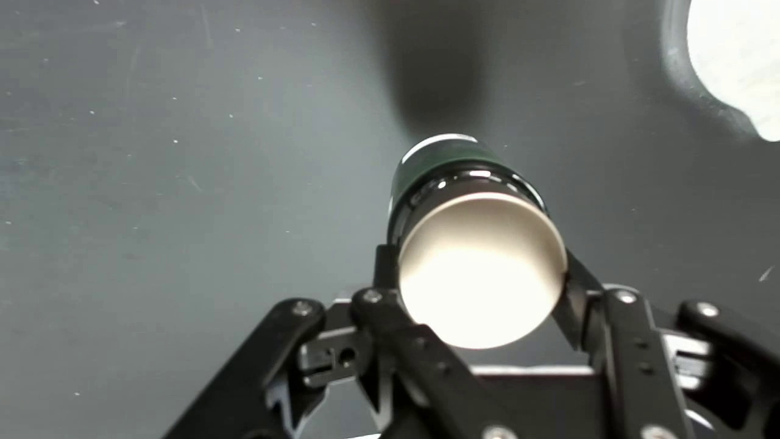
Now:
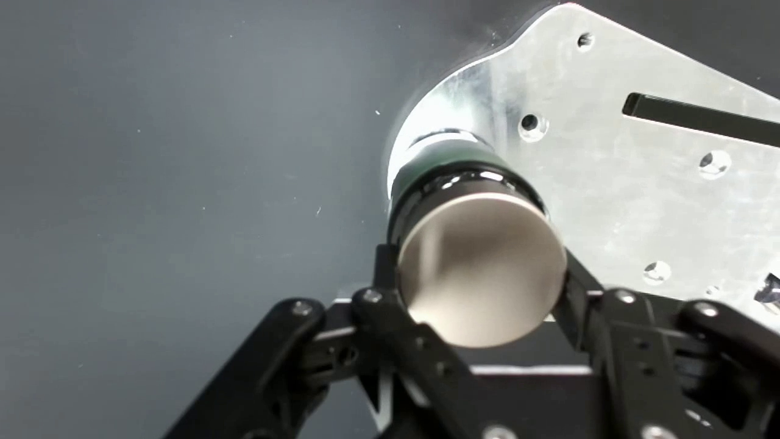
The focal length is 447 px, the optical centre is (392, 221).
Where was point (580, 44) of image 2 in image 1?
out of view
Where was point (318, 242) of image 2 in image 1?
[608, 131]
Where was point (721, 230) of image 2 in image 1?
out of view
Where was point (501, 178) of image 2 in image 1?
moved
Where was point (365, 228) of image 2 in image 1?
[649, 99]
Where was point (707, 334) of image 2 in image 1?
on the gripper
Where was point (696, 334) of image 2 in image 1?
on the gripper
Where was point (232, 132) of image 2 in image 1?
[517, 59]
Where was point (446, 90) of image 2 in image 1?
out of view
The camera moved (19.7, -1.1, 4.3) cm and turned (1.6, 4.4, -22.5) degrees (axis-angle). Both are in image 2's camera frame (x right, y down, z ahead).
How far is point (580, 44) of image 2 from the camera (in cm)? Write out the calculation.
Match in image 1: out of view, so can't triangulate
Depth ≈ 22.6 cm
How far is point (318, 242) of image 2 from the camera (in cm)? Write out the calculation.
Match in image 1: (608, 131)
Lens distortion: small
With the camera's turn undone = (608, 131) rotated by (-1.6, -4.4, 22.5) degrees = (582, 226)
Parallax in x = 582 − 318 = 264 px
Pixels from centre = 582 − 392 = 190 px
Depth = (focal length × move right − pixels from centre × move ahead) ÷ parallax = (447 × 19.7 − 190 × 4.3) ÷ 264 = (8805.9 − 817) ÷ 264 = 7988.9 ÷ 264 = 30.3 cm
